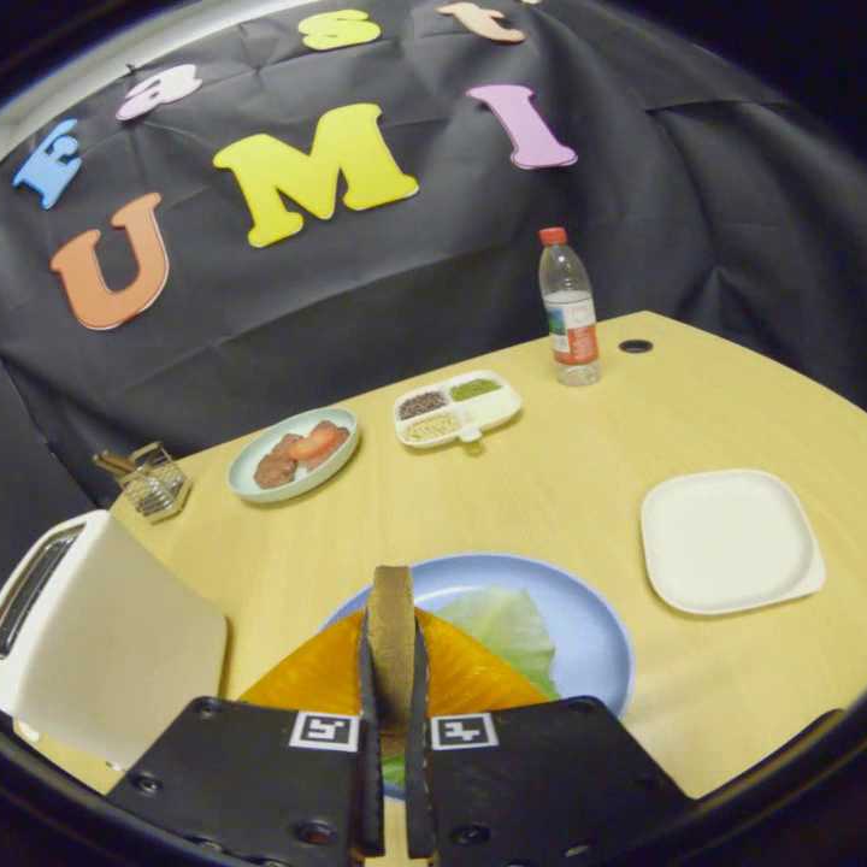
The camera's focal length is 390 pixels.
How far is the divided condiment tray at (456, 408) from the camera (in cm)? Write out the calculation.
Actual size: about 16.4 cm
Edges: (395, 431), (515, 392)
Size in the image = sqrt((515 - 395)^2 + (431 - 392)^2) = 126 px
Distance = focal length * actual size / size in the image = 390 * 16.4 / 126 = 50.8 cm
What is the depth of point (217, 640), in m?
0.236
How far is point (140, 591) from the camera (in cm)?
18.7
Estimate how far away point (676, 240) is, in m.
0.636
